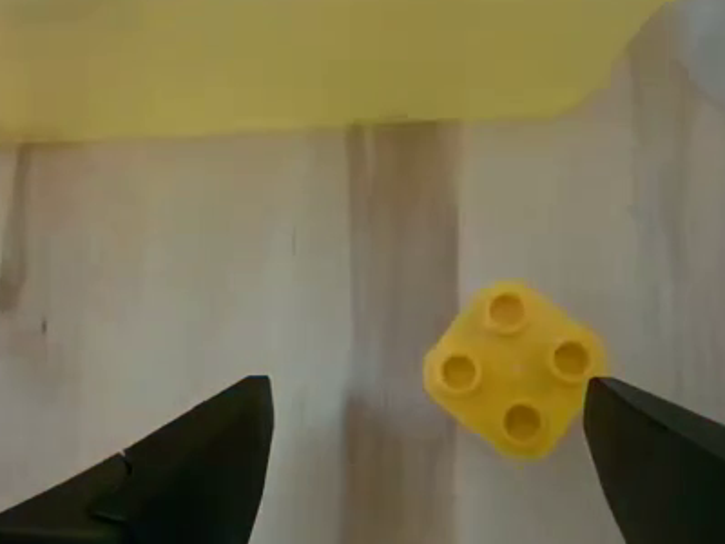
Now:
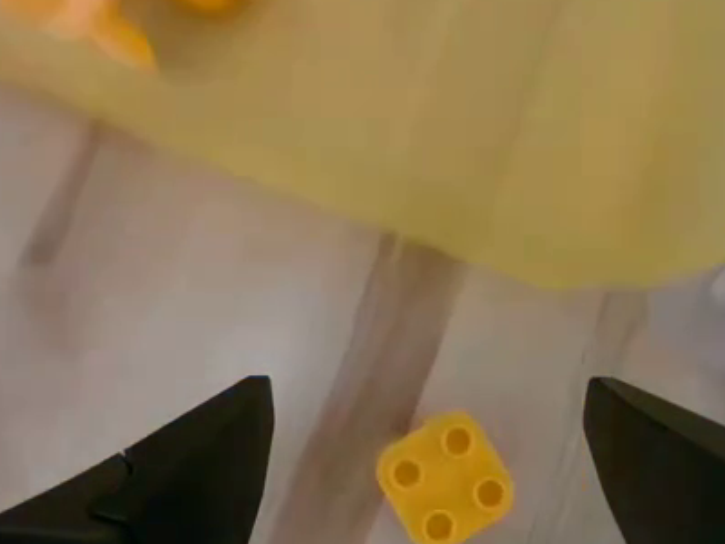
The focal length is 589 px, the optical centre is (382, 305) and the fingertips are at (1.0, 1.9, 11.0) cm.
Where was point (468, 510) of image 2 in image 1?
[551, 389]
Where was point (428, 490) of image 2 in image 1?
[492, 382]
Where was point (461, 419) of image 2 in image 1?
[504, 286]
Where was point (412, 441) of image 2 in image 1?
[452, 333]
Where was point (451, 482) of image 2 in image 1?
[516, 364]
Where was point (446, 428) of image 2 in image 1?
[488, 300]
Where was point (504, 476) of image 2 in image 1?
[580, 331]
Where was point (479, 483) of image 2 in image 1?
[552, 351]
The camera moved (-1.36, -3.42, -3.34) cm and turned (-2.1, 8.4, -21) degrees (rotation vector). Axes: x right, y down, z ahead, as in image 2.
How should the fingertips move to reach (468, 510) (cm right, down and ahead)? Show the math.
Same point in image 1: (551, 389)
Lens distortion: small
With the camera's turn undone = (551, 389) rotated by (2.1, -8.4, 21) degrees = (426, 403)
Shift in y = 403 - 510 = -107 px
Pixels from centre = 403 - 305 = 98 px
Depth = (focal length × move down - pixels from centre × move ahead) / shift = (589 × (-3.42) - 98 × (-3.34)) / (-107) = (-2014.38 - (-327.32)) / (-107) = -1687.06 / (-107) = 15.8 cm
Right of the camera = (x - centre x) × depth / focal length = (468 - 382) × 15.8 / 589 = 2.3 cm
Down from the camera = (y - centre y) × depth / focal length = (510 - 305) × 15.8 / 589 = 5.5 cm
From the fingertips = (right, down, depth) - fingertips = (2.3, 5.5, 15.8) - (1.0, 1.9, 11.0) = (1.3, 3.6, 4.8) cm
Would closing now pinch that exact spot? no
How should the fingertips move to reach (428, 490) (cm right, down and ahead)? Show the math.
Same point in image 1: (492, 382)
Lens distortion: small
With the camera's turn undone = (492, 382) rotated by (2.1, -8.4, 21) degrees = (376, 378)
Shift in y = 378 - 490 = -112 px
Pixels from centre = 378 - 305 = 73 px
Depth = (focal length × move down - pixels from centre × move ahead) / shift = (589 × (-3.42) - 73 × (-3.34)) / (-112) = (-2014.38 - (-243.82)) / (-112) = -1770.56 / (-112) = 15.8 cm
Right of the camera = (x - centre x) × depth / focal length = (428 - 382) × 15.8 / 589 = 1.2 cm
Down from the camera = (y - centre y) × depth / focal length = (490 - 305) × 15.8 / 589 = 5.0 cm
From the fingertips = (right, down, depth) - fingertips = (1.2, 5.0, 15.8) - (1.0, 1.9, 11.0) = (0.2, 3.1, 4.8) cm
Would closing now pinch that exact spot? no
